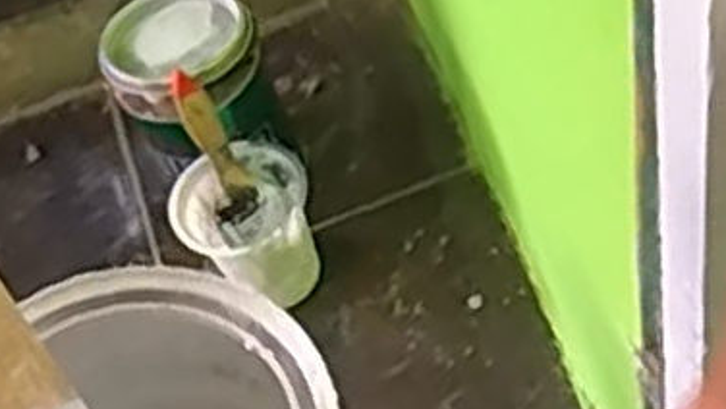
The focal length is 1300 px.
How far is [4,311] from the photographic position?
0.362 meters

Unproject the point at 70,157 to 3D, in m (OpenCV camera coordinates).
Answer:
(-0.235, -0.040, 1.096)

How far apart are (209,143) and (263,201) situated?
57 millimetres

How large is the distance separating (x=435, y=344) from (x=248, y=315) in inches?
21.09

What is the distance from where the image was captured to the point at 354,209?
0.994 m

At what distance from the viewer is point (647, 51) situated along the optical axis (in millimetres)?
437

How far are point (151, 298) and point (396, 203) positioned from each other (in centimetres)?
60.3

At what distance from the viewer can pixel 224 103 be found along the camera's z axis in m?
0.890

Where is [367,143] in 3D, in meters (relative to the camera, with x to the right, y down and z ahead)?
(0.004, -0.048, 1.022)

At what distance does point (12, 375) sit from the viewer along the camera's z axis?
1.194ft

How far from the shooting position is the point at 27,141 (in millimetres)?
1098

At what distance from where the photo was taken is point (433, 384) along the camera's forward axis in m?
0.893

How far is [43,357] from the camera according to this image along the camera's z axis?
36.8cm

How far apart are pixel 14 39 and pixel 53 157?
105 mm

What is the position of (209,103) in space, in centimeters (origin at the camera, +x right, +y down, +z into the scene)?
(-10.0, -6.7, 87.5)

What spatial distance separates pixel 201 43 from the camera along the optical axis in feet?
2.965

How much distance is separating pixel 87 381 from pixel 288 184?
19.36 inches

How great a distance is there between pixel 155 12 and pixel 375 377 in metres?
0.296
